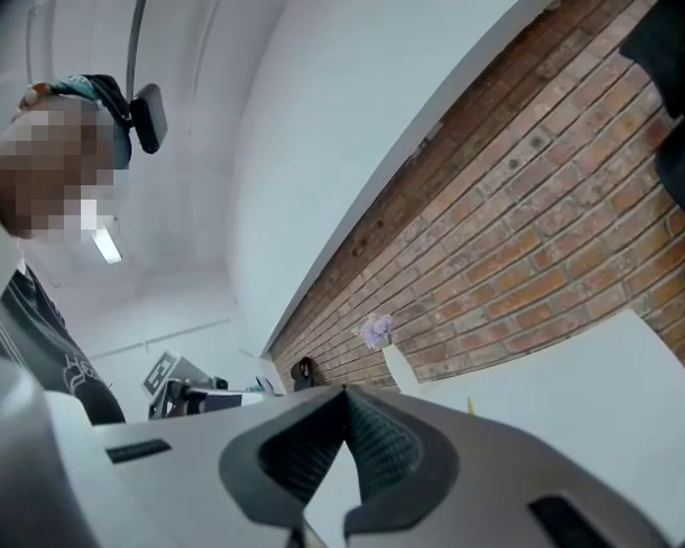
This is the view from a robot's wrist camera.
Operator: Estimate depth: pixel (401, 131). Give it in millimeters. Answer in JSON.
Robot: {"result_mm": 471}
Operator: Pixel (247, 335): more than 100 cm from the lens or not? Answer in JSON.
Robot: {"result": true}
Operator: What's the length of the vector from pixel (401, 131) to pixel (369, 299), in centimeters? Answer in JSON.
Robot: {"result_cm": 65.3}
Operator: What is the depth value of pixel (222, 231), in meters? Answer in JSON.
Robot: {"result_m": 2.512}
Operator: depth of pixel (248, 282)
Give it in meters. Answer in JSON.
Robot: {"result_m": 1.933}
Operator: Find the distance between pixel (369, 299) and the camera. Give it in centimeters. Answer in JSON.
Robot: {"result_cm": 87.9}
